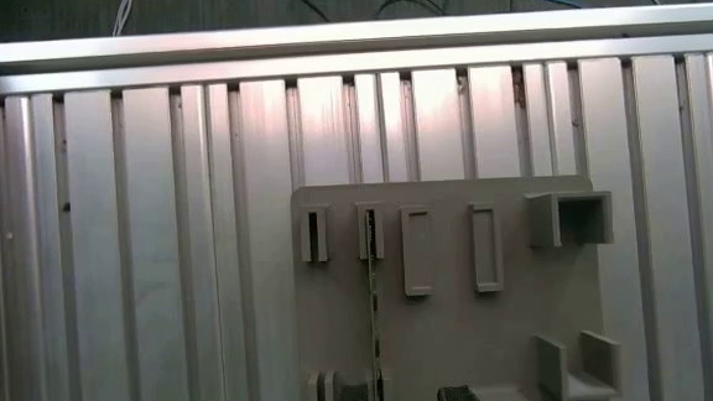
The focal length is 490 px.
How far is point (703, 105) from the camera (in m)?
0.35
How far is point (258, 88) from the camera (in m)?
0.34
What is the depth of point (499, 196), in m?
0.33
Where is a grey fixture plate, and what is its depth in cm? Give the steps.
Position in the image: (462, 319)
Endpoints: (299, 349), (581, 336)
Size in the image = sqrt((581 - 299)^2 + (349 - 336)^2) = 282 px
True size ≈ 19.1 cm
Depth = focal length * true size / size in the image = 490 * 19.1 / 282 = 33.2 cm
